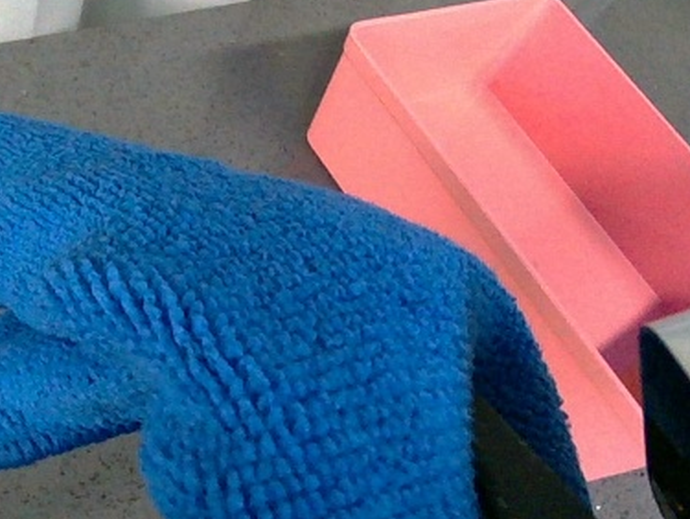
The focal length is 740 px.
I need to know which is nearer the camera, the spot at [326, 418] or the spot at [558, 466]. spot at [326, 418]
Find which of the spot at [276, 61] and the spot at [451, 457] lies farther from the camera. spot at [276, 61]
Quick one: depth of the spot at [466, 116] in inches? 25.9
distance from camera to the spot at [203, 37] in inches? 23.1
